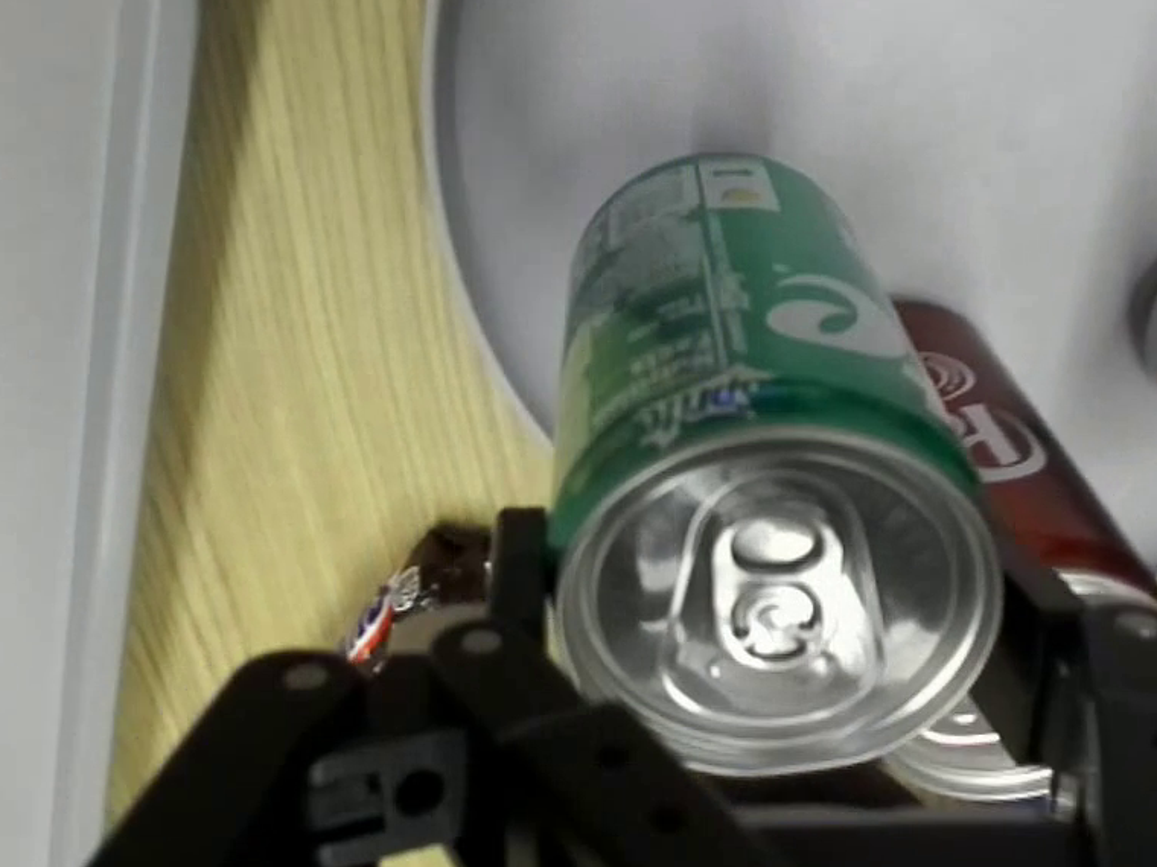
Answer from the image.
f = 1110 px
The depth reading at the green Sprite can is 6.2 in.
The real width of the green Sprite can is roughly 2.0 in.
